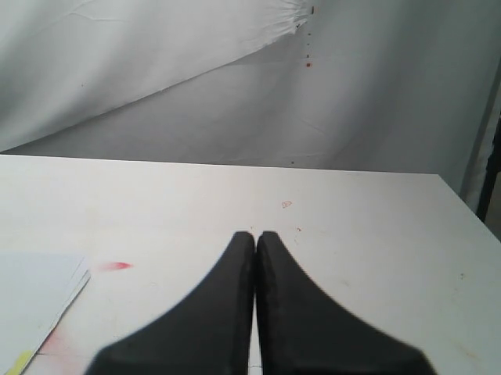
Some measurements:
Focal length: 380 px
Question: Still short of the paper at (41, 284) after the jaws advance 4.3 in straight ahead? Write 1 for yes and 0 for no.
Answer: 1

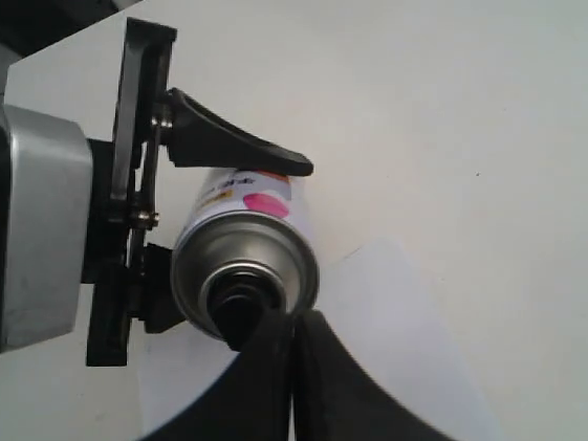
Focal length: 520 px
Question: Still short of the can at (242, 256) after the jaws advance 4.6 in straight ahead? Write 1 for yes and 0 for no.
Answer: 0

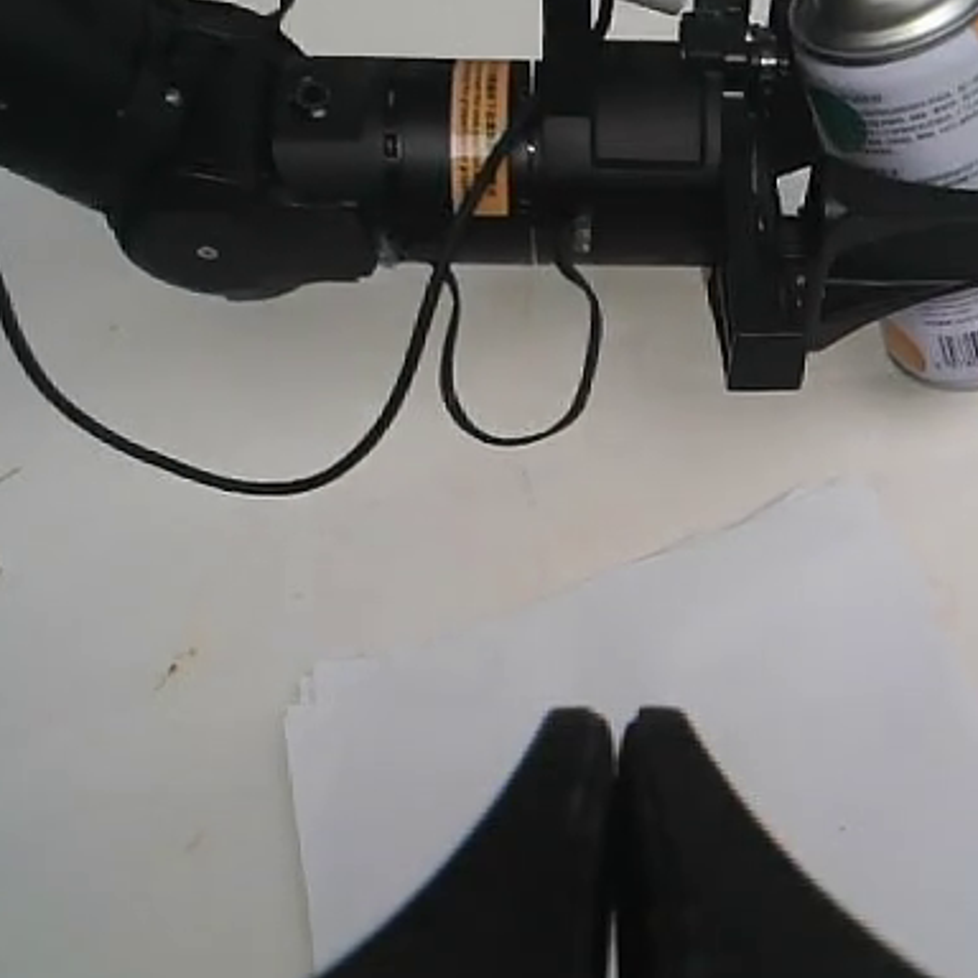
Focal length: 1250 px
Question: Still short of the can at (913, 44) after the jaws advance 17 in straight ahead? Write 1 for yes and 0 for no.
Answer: 0

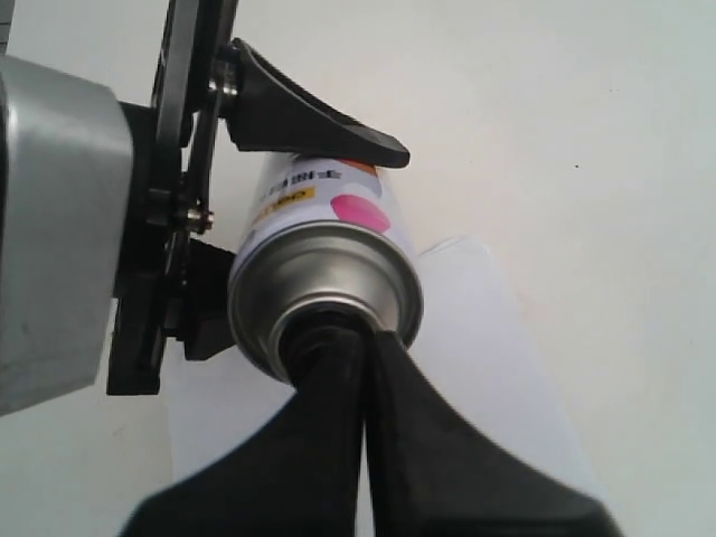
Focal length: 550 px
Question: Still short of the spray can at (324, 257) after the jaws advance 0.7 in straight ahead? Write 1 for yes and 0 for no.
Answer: 1

